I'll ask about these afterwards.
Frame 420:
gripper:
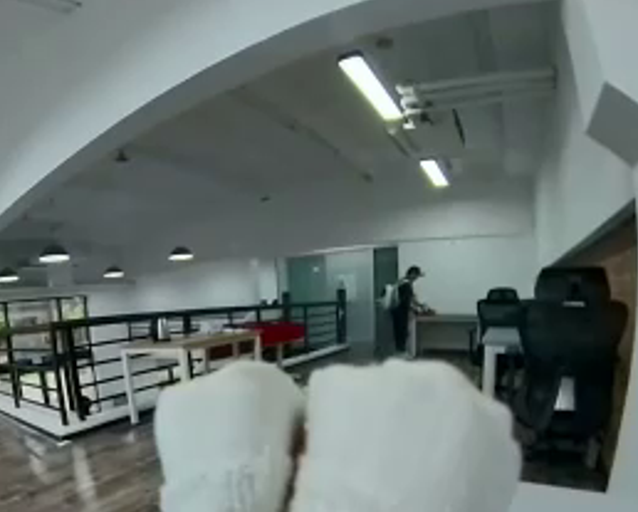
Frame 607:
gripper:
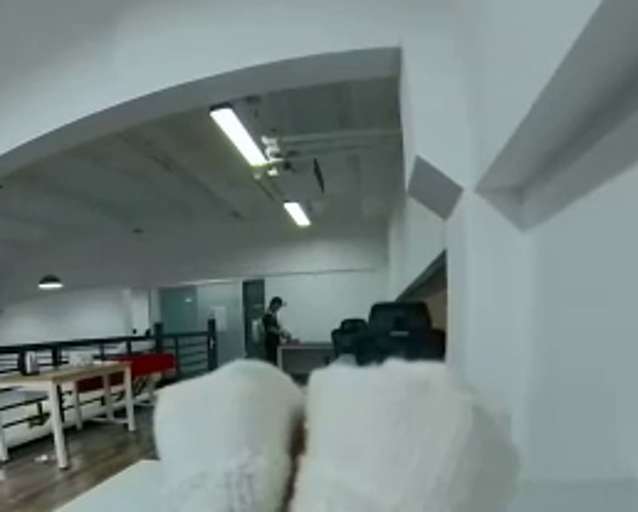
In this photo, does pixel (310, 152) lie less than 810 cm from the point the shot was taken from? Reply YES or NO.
YES
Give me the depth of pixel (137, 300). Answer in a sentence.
The depth is 481 cm.
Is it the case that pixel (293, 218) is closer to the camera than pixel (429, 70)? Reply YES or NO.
NO
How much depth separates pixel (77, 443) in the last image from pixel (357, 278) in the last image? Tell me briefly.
Close to 308 cm.
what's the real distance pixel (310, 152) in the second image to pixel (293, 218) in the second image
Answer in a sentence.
It's about 225 cm.
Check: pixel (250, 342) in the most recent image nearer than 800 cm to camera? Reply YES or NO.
YES
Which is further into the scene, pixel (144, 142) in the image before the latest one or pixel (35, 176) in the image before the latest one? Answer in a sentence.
Pixel (144, 142) in the image before the latest one is further away.
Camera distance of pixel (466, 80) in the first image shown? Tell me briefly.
Depth: 310 cm.
